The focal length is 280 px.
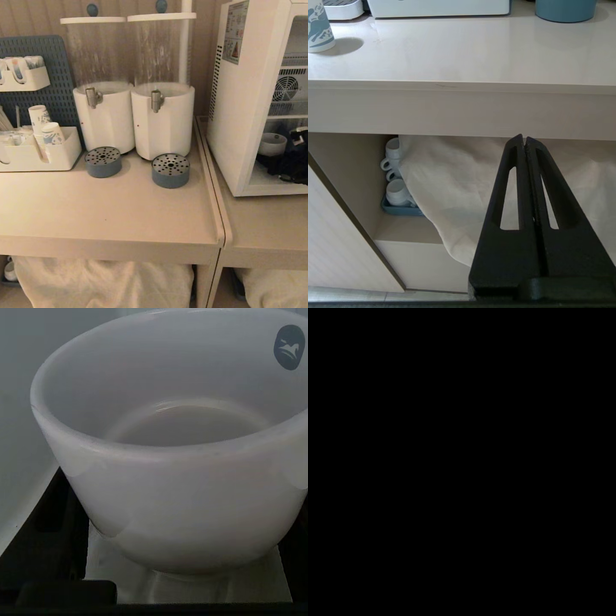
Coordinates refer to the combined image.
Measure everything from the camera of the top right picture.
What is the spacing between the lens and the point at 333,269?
0.96 metres

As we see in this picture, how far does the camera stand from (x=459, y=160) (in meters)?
0.73

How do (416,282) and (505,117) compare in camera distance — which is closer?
(505,117)

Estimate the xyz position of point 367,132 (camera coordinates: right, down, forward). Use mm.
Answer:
(-157, -36, 499)

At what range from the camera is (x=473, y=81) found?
0.38 meters

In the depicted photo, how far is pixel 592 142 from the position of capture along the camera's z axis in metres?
0.64

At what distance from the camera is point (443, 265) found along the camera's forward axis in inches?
33.63

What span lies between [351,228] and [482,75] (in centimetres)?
54.0

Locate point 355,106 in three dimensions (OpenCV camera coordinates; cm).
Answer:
(-16.1, -7.3, 45.7)

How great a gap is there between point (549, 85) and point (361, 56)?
0.30 m

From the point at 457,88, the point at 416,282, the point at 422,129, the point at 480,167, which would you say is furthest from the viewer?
the point at 416,282

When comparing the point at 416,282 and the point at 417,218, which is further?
the point at 416,282

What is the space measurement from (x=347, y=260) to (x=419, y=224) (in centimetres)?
26.7

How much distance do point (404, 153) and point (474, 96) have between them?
0.42m

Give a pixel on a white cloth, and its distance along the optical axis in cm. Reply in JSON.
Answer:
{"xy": [611, 192], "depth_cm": 62.5}

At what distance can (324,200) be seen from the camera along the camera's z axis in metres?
0.65

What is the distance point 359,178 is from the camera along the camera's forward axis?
2.402 ft

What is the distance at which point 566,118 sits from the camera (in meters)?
0.40
